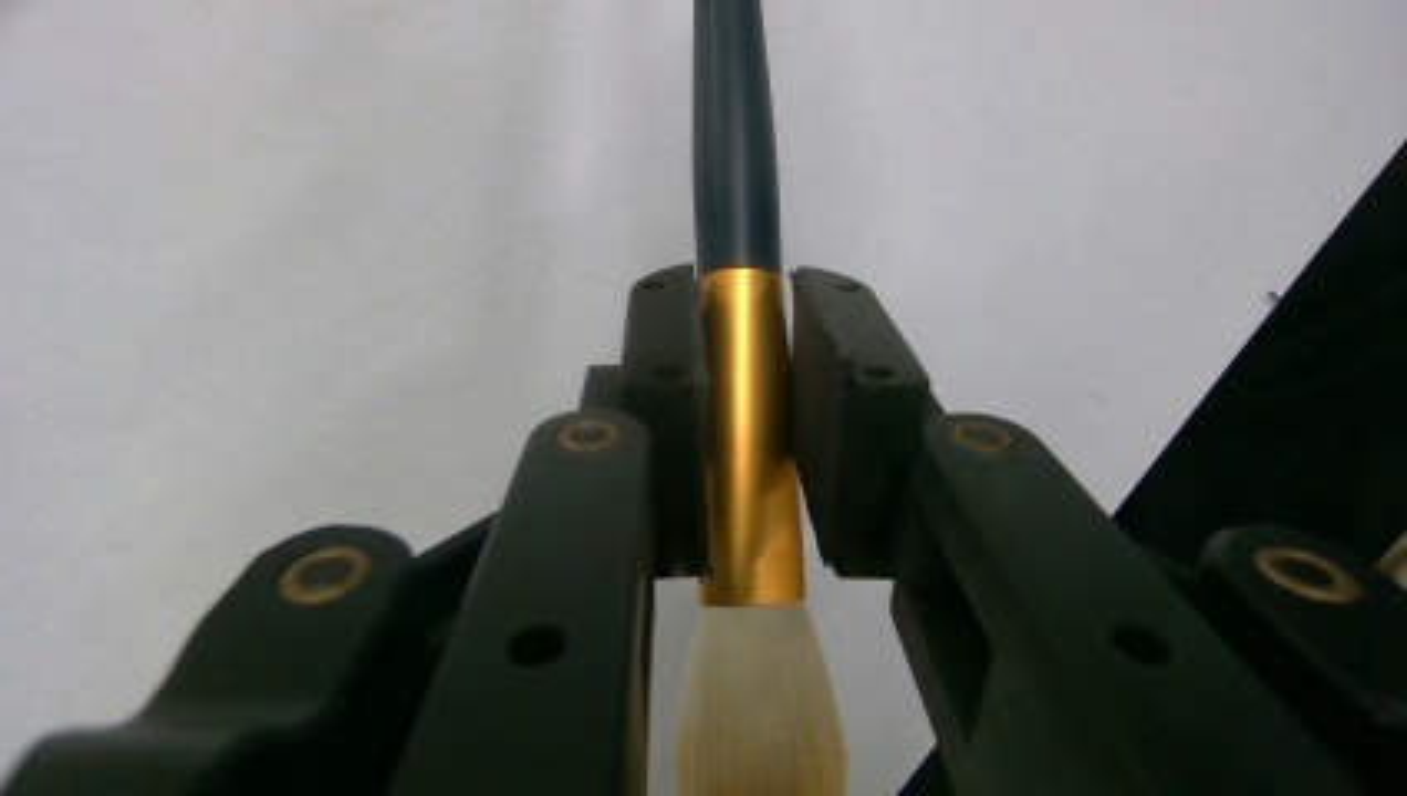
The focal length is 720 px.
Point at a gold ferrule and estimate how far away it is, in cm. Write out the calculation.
Location: (754, 505)
Opposite edges: (751, 270), (751, 605)
Size in pixels = 605 − 270 = 335 px
Actual size ≈ 4.8 cm
Depth = focal length × actual size / size in pixels = 720 × 4.8 / 335 = 10.3 cm
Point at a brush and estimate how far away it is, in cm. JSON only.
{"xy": [758, 718], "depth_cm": 9.0}
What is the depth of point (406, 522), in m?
0.16
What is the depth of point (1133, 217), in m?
0.18
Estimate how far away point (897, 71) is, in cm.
17.6
